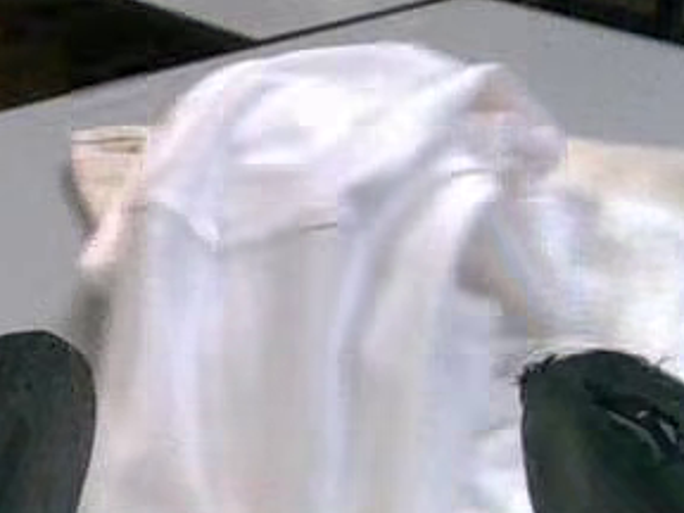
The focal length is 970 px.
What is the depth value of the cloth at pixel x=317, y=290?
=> 23.5 cm
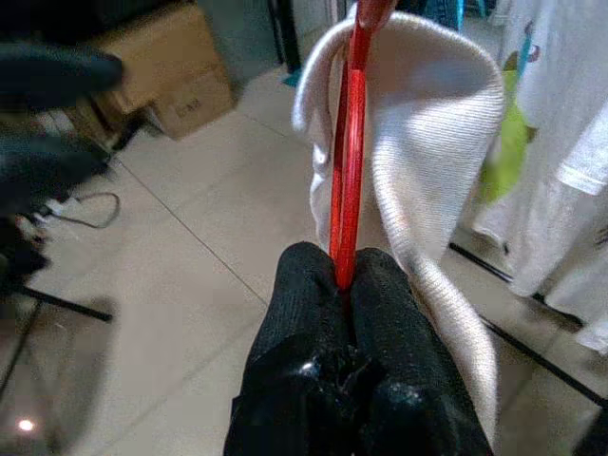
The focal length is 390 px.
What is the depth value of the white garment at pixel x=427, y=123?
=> 10.8 cm
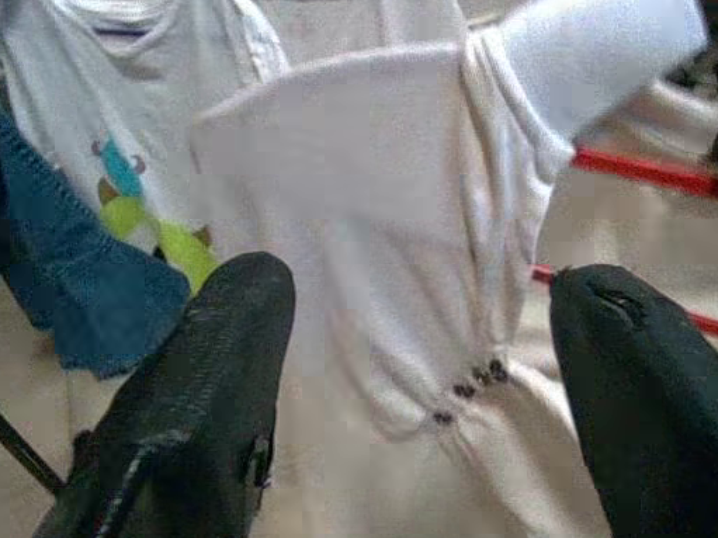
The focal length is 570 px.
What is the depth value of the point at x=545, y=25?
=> 15.7 cm
